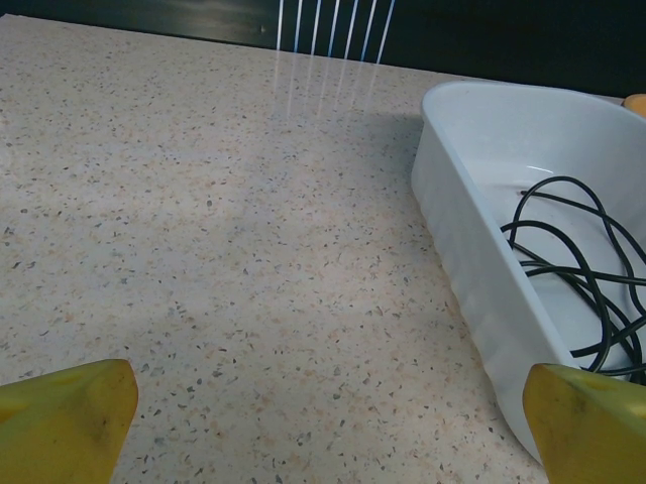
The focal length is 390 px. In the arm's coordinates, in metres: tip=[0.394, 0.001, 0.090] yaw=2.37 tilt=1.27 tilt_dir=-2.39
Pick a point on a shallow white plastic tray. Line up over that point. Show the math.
Shallow white plastic tray: pixel (495, 138)
Where the gripper would land: (293, 476)
Offset right in the image ~ 0.131 m
Offset up in the image ~ 0.222 m
Image right, in the arm's axes = (cos(yaw), sin(yaw)) = (cos(2.37), sin(2.37)) = (-0.717, 0.697)
Image up, in the arm's axes = (-sin(yaw), cos(yaw)) = (-0.697, -0.717)
Move = offset right * image right + offset up * image up = 0.131 * (-0.717, 0.697) + 0.222 * (-0.697, -0.717) = (-0.249, -0.068) m
New position = tip + move = (0.394, 0.001) + (-0.249, -0.068) = (0.145, -0.067) m
Distance to move = sqrt((-0.249)**2 + (-0.068)**2) = 0.258 m
Lined up before moving (within 0.02 m)? 0.258 >= 0.02, so no
